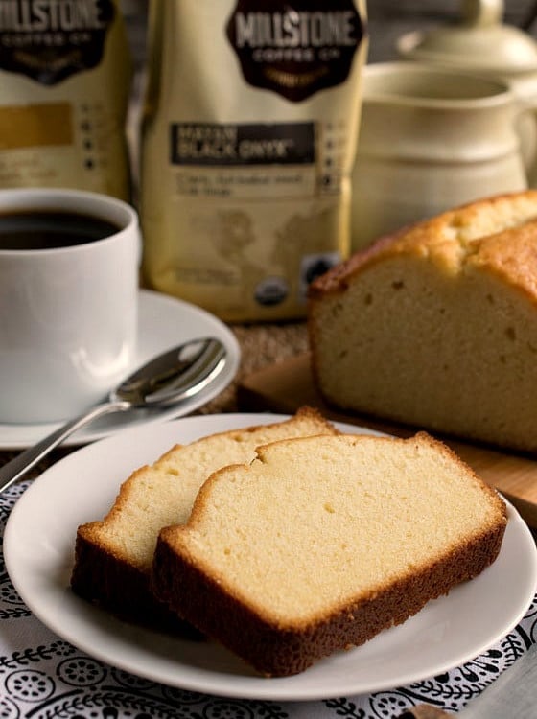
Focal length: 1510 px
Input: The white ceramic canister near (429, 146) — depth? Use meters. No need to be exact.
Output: The camera is 0.72 m from the white ceramic canister near (429, 146).
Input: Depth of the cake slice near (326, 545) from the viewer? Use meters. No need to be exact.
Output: Maybe 0.47 m.
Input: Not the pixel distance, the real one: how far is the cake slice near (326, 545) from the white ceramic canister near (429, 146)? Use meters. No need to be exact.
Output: roughly 0.30 m
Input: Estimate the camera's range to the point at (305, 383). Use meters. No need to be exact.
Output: The camera is 0.66 m from the point at (305, 383).
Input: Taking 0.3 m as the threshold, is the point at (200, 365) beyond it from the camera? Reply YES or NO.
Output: YES
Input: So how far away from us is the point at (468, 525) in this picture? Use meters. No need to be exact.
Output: 0.49 m or so.
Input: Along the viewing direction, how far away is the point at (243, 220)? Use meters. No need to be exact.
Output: Close to 0.72 m.
